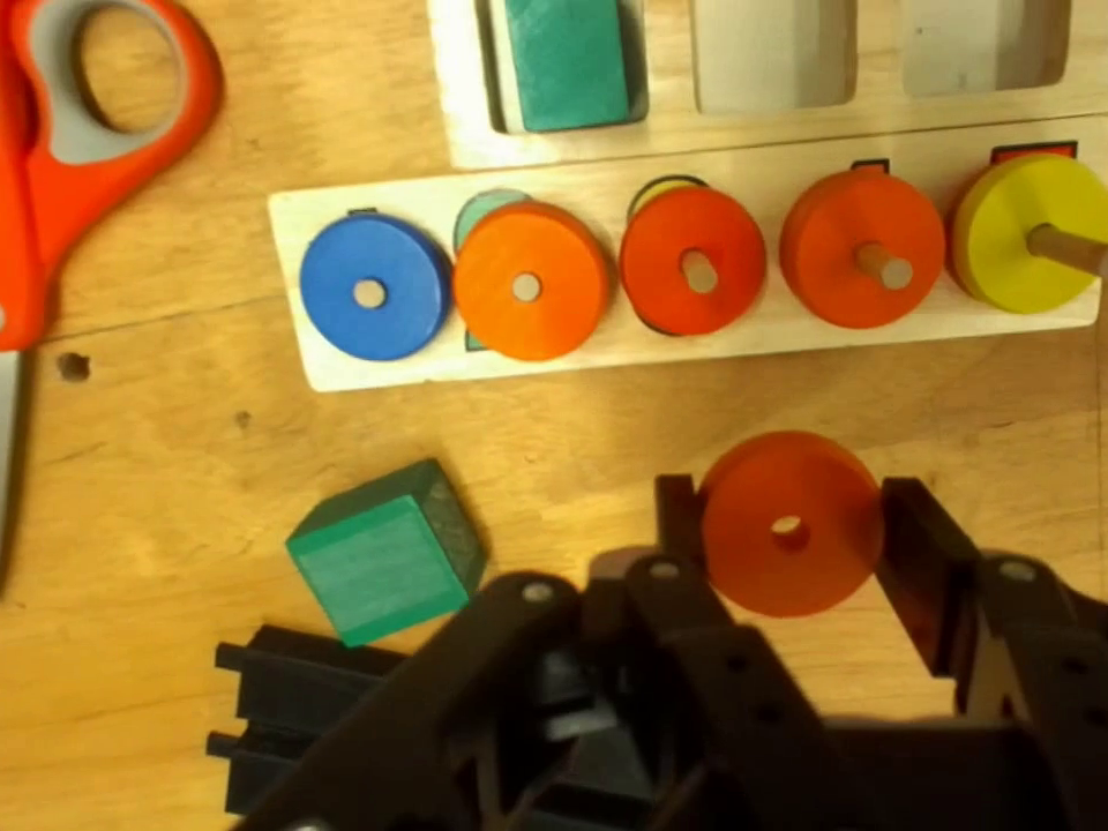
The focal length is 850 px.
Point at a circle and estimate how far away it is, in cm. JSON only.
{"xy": [792, 530], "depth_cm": 17.2}
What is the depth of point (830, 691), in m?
0.28
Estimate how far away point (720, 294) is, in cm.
21.4
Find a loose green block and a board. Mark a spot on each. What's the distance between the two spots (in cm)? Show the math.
Loose green block: pixel (387, 564), depth ≈ 23.4 cm
Board: pixel (421, 208), depth ≈ 21.8 cm
Gap in the image plane ≈ 9.6 cm
Depth gap = 23.4 − 21.8 = 1.6 cm
Distance = √(gap in the image plane² + depth gap²) = √(9.6² + 1.6²) = 9.7 cm
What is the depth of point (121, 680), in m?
0.28
